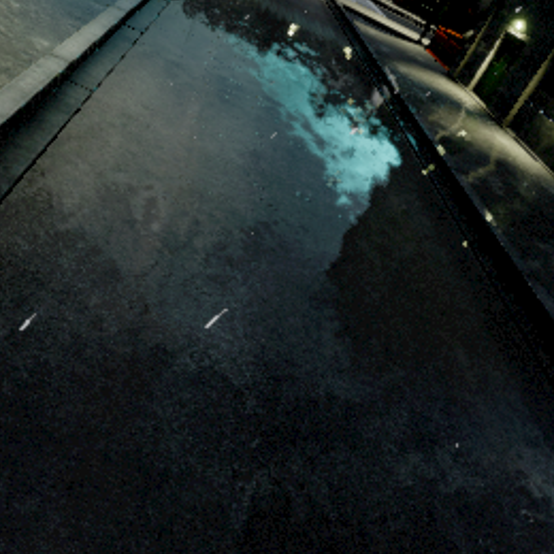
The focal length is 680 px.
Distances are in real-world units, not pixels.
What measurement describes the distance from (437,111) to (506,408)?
19.2 metres

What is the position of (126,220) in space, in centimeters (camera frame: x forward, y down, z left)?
(711, -56, 158)

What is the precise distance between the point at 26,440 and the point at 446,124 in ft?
71.0

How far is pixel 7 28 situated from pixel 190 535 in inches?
388

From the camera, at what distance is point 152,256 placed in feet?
22.0

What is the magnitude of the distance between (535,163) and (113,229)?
19.6 meters

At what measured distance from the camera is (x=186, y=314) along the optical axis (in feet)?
19.9

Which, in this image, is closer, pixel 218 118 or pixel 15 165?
pixel 15 165

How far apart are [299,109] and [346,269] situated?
24.0 ft

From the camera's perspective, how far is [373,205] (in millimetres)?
11813

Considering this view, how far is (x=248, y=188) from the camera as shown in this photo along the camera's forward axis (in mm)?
9683

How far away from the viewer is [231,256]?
7560 millimetres

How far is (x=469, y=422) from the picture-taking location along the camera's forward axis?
22.6ft

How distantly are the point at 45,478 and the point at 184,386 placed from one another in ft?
5.23

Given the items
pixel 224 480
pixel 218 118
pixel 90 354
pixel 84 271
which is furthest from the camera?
pixel 218 118

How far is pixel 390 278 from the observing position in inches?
367

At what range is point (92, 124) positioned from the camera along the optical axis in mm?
8993

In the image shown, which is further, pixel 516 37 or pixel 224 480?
pixel 516 37

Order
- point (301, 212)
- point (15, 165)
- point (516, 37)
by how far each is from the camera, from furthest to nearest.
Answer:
point (516, 37) → point (301, 212) → point (15, 165)

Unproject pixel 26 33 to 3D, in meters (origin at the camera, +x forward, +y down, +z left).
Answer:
(11.57, -3.94, 4.17)

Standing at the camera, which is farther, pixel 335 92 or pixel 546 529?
pixel 335 92

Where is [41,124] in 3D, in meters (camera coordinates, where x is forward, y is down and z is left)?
(8.01, -1.73, 2.76)

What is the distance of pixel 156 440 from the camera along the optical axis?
4.47m
